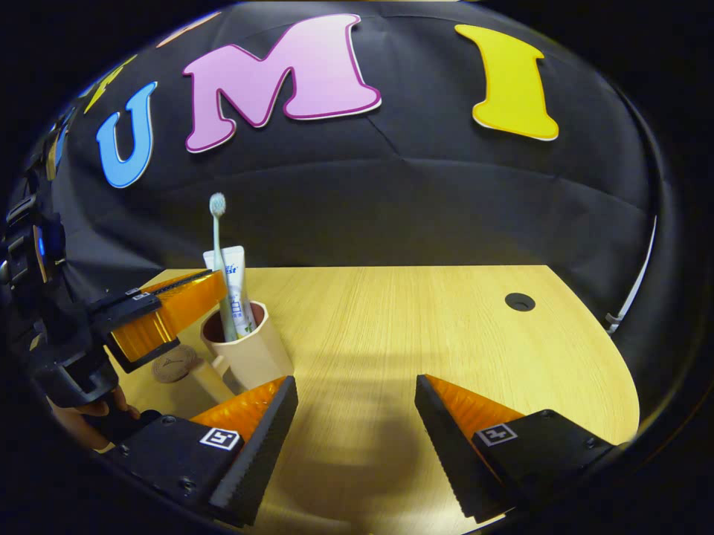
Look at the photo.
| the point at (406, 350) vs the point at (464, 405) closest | The point at (464, 405) |
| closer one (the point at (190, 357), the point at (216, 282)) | The point at (216, 282) |
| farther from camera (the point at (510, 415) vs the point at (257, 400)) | The point at (257, 400) |
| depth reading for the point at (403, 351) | 259 mm |
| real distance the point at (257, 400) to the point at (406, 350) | 196 mm |
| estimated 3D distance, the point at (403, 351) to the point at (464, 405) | 170 mm |
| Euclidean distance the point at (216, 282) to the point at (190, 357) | 203 mm |
